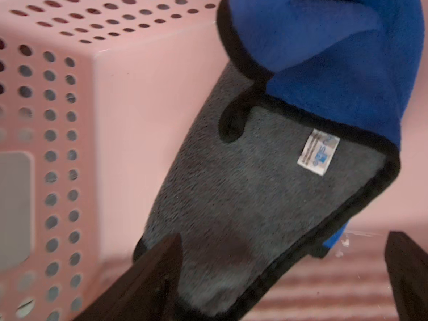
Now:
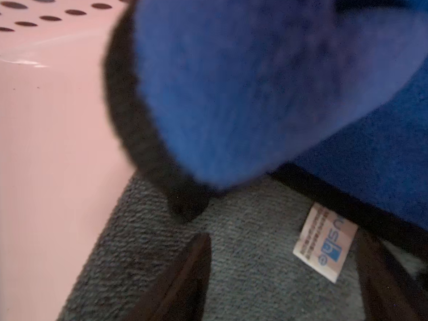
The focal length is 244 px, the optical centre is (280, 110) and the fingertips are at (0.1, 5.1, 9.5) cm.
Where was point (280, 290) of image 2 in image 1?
[290, 191]
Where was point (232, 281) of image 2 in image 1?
[259, 185]
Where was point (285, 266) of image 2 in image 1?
[293, 176]
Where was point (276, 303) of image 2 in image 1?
[288, 199]
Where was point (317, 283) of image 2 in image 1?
[314, 182]
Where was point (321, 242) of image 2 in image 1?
[315, 154]
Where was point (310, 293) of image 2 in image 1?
[310, 189]
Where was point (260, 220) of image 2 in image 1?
[276, 147]
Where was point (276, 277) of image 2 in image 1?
[287, 183]
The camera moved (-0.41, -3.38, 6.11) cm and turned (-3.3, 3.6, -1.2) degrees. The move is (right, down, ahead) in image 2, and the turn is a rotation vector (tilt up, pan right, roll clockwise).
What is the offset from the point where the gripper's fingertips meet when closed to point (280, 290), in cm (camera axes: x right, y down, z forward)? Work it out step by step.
Match in image 1: (290, 191)
Lens distortion: small
Corrected for the turn = (290, 191) rotated by (3.3, -3.6, 1.2) degrees = (273, 176)
Parallax in y = 176 − 290 = -114 px
Pixels from centre = 176 − 110 = 66 px
Depth = (focal length × move down − pixels from centre × move ahead) / parallax = (244 × (-3.38) − 66 × 6.11) / (-114) = (-824.72 − 403.26) / (-114) = -1227.98 / (-114) = 10.8 cm
Right of the camera ≈ 0.0 cm
Down from the camera ≈ 7.5 cm
Offset = (right, down, depth) − fingertips = (0.0, 7.5, 10.8) − (0.1, 5.1, 9.5) = (-0.1, 2.4, 1.3) cm
Is that point where the fingertips would close? no
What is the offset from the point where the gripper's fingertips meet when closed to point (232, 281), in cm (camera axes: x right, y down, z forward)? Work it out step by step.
Match in image 1: (259, 185)
Lens distortion: small
Corrected for the turn = (259, 185) rotated by (3.3, -3.6, 1.2) degrees = (242, 170)
Parallax in y = 170 − 281 = -111 px
Pixels from centre = 170 − 110 = 60 px
Depth = (focal length × move down − pixels from centre × move ahead) / parallax = (244 × (-3.38) − 60 × 6.11) / (-111) = (-824.72 − 366.6) / (-111) = -1191.32 / (-111) = 10.7 cm
Right of the camera ≈ -2.1 cm
Down from the camera ≈ 7.0 cm
Offset = (right, down, depth) − fingertips = (-2.1, 7.0, 10.7) − (0.1, 5.1, 9.5) = (-2.2, 1.9, 1.2) cm
Is that point where the fingertips would close? no
